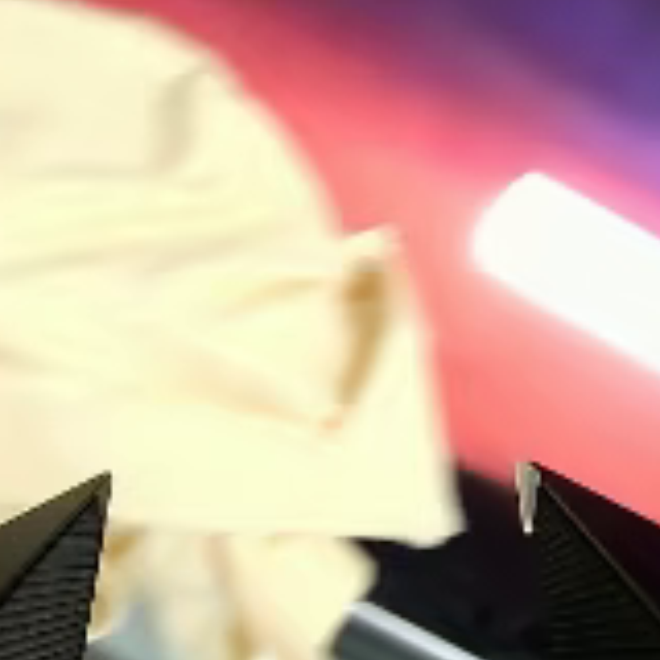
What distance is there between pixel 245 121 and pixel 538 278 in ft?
0.448

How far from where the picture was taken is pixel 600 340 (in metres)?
0.417

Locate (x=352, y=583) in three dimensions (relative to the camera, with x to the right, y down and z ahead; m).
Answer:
(0.010, 0.107, 0.414)

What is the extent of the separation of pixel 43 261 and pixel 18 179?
0.034 metres

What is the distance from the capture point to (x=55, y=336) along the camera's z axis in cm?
39.8

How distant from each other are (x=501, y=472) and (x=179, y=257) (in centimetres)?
16.1

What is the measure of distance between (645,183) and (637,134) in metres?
0.021

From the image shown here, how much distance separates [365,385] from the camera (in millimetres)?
409

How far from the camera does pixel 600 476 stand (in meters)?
0.420

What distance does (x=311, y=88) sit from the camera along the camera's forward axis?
1.328ft

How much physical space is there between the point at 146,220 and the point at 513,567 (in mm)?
210

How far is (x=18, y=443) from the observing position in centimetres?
40.3

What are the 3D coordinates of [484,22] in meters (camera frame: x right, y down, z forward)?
(0.063, -0.126, 0.409)

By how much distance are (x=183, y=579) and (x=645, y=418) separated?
8.09 inches

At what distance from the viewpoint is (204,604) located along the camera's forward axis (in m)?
0.410

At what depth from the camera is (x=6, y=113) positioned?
0.391 meters

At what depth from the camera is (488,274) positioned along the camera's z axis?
0.413m

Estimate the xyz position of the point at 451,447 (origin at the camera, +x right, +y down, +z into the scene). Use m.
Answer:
(0.051, 0.049, 0.415)
